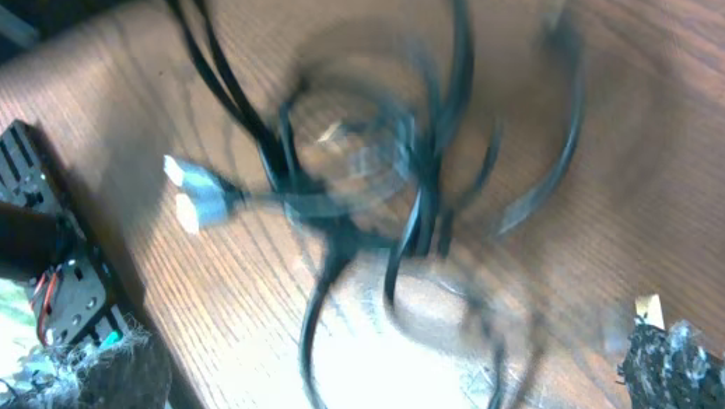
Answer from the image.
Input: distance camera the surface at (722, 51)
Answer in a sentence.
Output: In camera coordinates, the surface at (722, 51) has a depth of 271mm.
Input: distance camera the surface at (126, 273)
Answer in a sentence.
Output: In camera coordinates, the surface at (126, 273) has a depth of 416mm.
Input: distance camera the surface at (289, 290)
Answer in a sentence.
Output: In camera coordinates, the surface at (289, 290) has a depth of 341mm.
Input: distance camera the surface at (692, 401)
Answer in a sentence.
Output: In camera coordinates, the surface at (692, 401) has a depth of 70mm.
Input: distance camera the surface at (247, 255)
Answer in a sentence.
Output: In camera coordinates, the surface at (247, 255) has a depth of 368mm.
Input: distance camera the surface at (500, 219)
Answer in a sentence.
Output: In camera coordinates, the surface at (500, 219) has a depth of 294mm.
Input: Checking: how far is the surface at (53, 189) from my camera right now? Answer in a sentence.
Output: The surface at (53, 189) is at a depth of 457mm.
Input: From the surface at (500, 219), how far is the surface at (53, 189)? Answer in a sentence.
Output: The surface at (500, 219) and the surface at (53, 189) sit about 425mm from each other.
